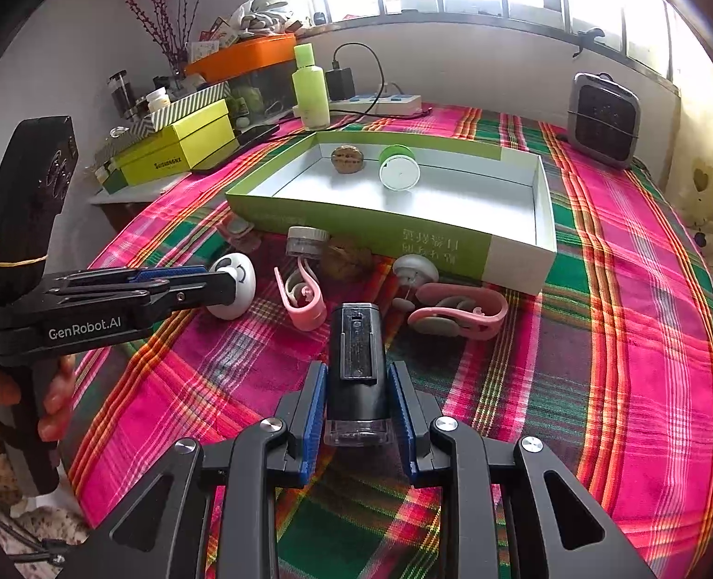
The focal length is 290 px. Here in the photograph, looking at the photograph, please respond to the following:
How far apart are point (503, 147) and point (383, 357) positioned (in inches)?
8.78

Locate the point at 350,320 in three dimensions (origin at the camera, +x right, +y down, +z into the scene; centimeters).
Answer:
(-0.3, 1.3, 12.2)

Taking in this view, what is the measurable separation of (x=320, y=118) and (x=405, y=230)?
35.5 centimetres

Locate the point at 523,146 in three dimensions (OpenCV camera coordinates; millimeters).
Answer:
(221, -192, 299)

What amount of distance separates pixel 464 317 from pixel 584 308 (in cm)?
9.0

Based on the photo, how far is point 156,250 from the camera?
0.818ft

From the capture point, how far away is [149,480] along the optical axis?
0.152 feet

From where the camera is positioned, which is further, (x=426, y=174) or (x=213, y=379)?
(x=426, y=174)

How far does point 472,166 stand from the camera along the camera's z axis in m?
0.241

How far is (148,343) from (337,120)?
1.481 ft

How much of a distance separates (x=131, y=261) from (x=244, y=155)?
23.6 cm

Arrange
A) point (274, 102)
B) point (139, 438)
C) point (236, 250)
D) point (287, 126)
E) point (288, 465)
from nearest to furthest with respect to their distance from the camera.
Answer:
point (288, 465) < point (139, 438) < point (236, 250) < point (287, 126) < point (274, 102)

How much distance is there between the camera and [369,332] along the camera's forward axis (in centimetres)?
11.9

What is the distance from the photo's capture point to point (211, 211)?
278 mm

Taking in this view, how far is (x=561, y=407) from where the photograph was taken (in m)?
0.103

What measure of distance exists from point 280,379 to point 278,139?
40.4cm

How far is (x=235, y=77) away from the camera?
47.0cm

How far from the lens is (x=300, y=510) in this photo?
3.63 inches

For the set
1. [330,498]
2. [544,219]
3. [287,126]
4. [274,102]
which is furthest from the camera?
[274,102]

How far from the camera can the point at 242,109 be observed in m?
0.548

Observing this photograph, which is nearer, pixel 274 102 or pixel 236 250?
pixel 236 250

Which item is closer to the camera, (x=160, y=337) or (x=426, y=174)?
(x=160, y=337)

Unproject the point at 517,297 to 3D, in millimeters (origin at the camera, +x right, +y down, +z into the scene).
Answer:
(94, 4, 148)
